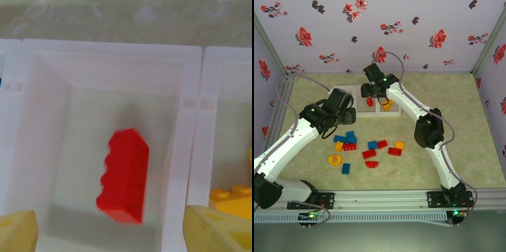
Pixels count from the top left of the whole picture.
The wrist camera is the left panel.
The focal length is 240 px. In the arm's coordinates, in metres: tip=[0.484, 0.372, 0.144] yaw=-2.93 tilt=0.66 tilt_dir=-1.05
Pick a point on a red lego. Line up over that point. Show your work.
Red lego: pixel (123, 177)
Going straight down, the gripper lands at: (134, 198)
Offset right in the image ~ -0.006 m
Offset up in the image ~ 0.014 m
Image right, in the arm's axes = (cos(yaw), sin(yaw)) = (cos(-2.93), sin(-2.93)) = (-0.978, -0.210)
Image up, in the arm's axes = (-sin(yaw), cos(yaw)) = (0.210, -0.978)
Move = offset right * image right + offset up * image up = -0.006 * (-0.978, -0.210) + 0.014 * (0.210, -0.978) = (0.009, -0.012) m
New position = tip + move = (0.484, 0.372) + (0.009, -0.012) = (0.493, 0.360) m
Distance to move = sqrt(0.009**2 + (-0.012)**2) = 0.015 m
Lined up before the move (within 0.02 m)? 0.015 < 0.02, so yes
